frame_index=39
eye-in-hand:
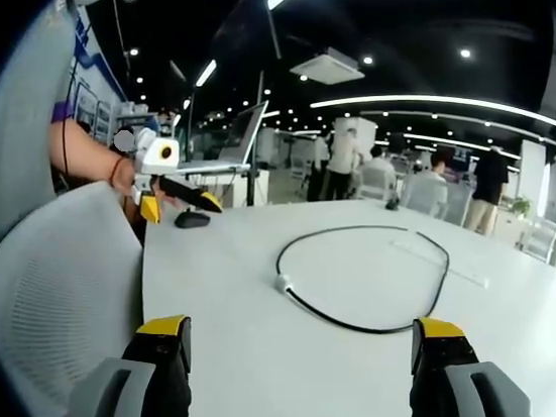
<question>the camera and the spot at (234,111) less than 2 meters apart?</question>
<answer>nope</answer>
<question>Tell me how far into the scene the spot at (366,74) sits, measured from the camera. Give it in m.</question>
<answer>2.87 meters</answer>
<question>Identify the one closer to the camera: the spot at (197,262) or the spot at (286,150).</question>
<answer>the spot at (197,262)</answer>
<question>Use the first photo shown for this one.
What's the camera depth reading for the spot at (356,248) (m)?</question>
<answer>0.48 meters</answer>
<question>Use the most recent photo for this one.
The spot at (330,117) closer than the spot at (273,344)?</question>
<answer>nope</answer>
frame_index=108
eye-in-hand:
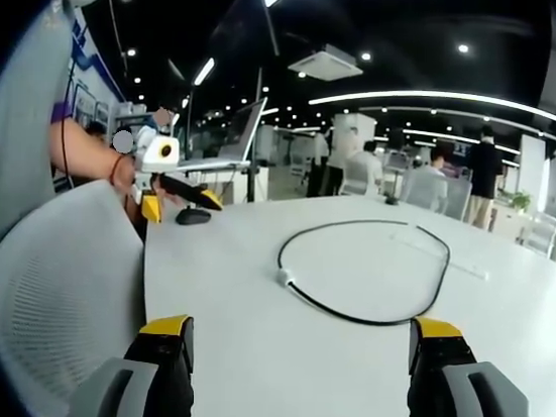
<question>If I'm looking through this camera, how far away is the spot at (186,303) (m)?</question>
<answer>0.25 meters</answer>
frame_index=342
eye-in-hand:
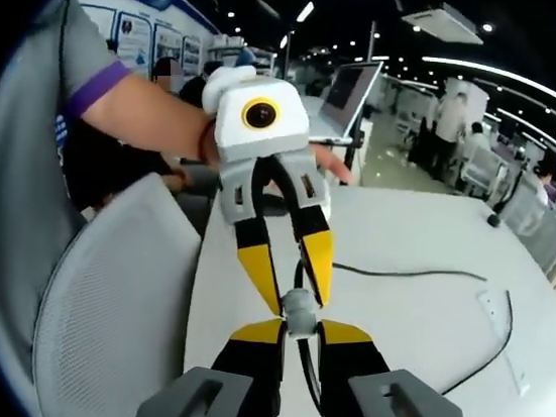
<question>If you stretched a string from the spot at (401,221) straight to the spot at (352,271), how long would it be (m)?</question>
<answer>0.25 meters</answer>
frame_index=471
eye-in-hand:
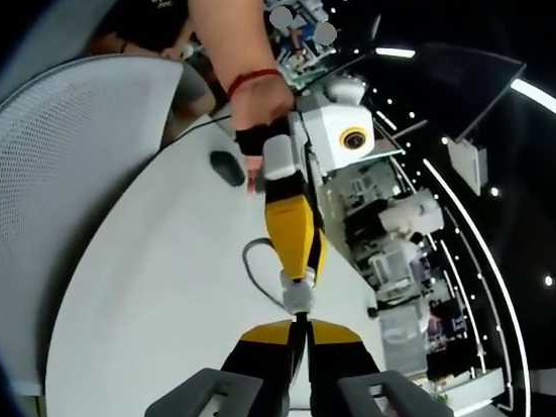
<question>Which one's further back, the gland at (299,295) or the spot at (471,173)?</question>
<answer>the spot at (471,173)</answer>
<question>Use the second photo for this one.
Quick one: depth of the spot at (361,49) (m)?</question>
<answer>2.21 meters</answer>
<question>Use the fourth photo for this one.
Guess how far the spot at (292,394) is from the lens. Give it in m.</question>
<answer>0.30 meters</answer>
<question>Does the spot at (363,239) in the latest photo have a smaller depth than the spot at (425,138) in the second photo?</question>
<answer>yep</answer>
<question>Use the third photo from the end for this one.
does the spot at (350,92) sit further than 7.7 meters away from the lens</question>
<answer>nope</answer>
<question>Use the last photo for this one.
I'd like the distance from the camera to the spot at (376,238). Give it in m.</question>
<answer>3.26 meters</answer>
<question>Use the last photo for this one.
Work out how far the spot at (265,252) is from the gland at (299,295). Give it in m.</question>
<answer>0.36 meters</answer>
